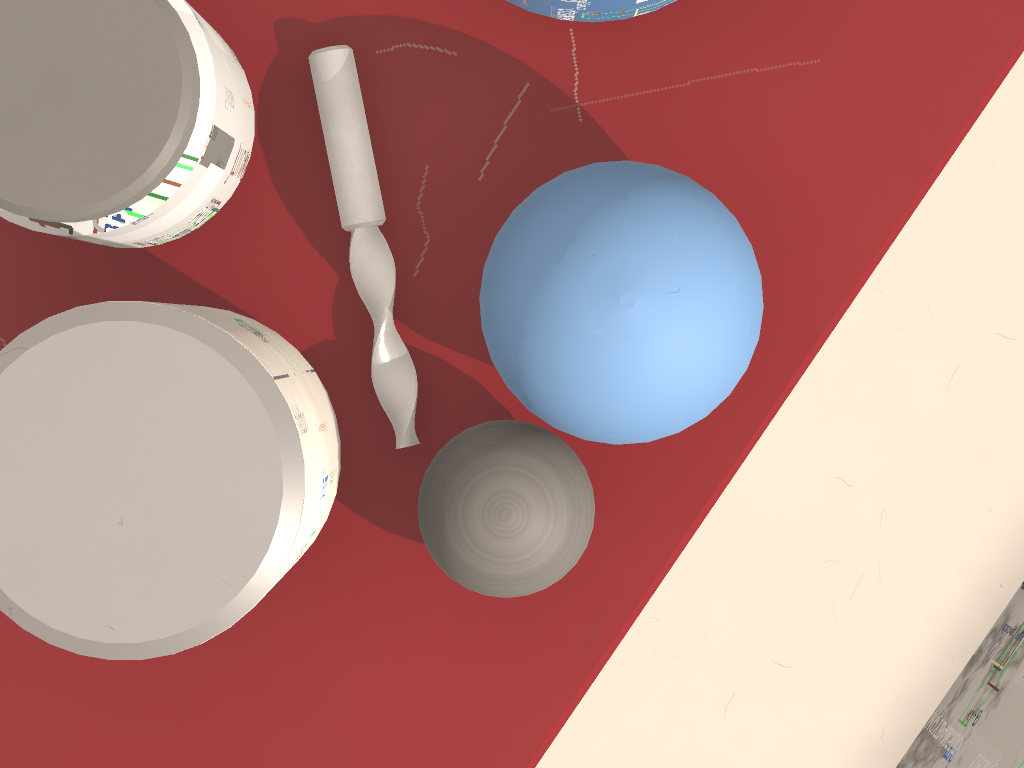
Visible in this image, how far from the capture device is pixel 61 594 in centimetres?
48.3

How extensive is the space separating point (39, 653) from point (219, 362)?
14.5 centimetres

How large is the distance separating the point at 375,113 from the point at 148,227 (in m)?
0.082

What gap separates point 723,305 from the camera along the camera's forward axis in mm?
533

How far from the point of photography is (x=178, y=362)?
1.581 ft

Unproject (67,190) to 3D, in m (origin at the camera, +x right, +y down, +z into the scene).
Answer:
(-0.092, -0.040, 0.489)

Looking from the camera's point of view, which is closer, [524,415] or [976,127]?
[524,415]

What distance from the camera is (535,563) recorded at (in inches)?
21.85

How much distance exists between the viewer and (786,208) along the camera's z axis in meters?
0.591

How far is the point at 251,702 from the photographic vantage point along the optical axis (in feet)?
1.948

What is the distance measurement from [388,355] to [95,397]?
0.115m

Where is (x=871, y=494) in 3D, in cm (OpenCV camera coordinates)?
(23.0, 7.1, 151.9)

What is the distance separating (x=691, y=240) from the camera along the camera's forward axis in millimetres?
531

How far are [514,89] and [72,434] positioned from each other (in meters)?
0.164

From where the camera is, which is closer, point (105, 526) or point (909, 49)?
point (105, 526)

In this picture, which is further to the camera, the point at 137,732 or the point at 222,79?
the point at 137,732

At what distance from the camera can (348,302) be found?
592 mm

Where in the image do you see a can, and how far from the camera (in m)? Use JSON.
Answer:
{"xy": [155, 474], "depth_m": 0.482}
